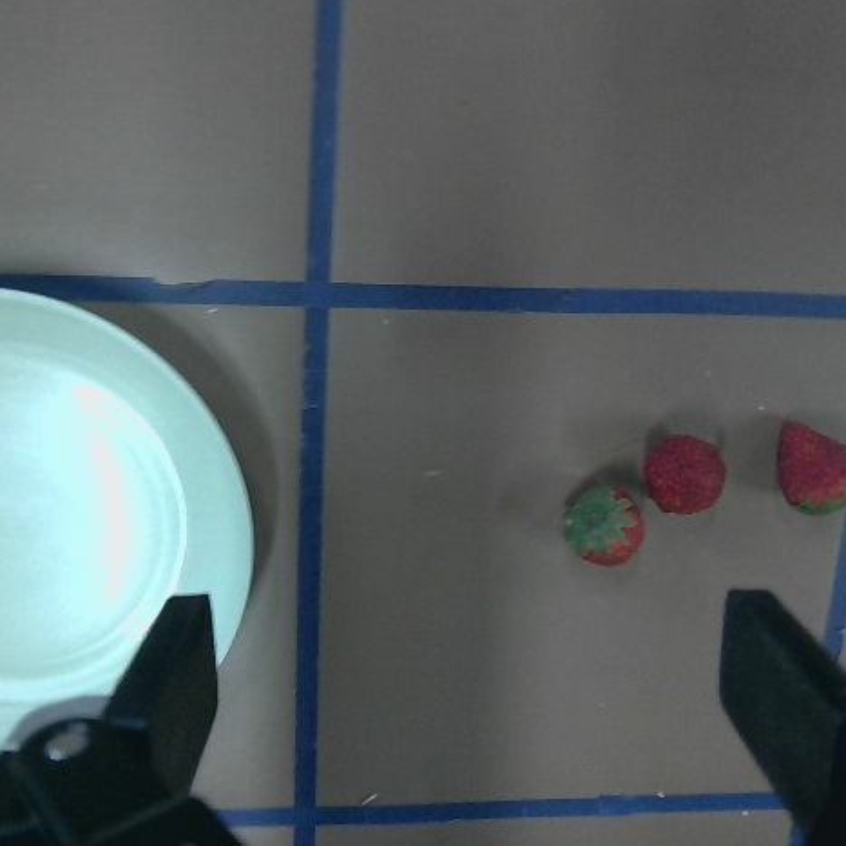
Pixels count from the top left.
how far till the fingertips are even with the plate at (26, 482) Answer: 172 mm
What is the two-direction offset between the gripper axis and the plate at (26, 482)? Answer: left: 167 mm and down: 28 mm
